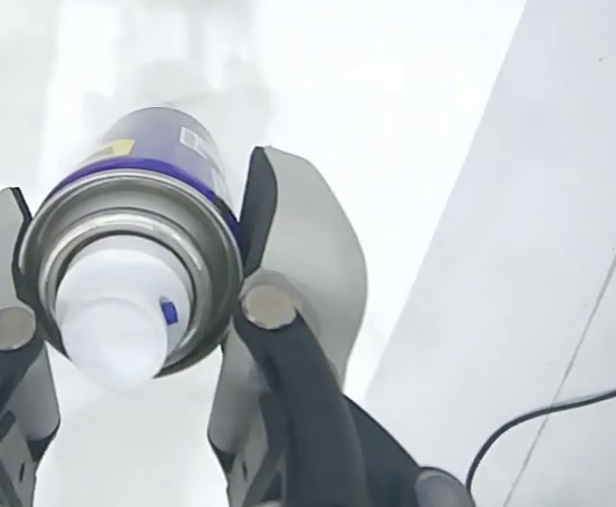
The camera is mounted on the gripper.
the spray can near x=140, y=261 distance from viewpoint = 3.3 inches
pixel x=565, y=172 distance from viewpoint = 33.6 inches
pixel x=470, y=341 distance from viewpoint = 36.4 inches
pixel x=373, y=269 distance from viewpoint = 9.1 inches
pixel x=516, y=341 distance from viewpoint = 36.7 inches
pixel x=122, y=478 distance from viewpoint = 10.1 inches
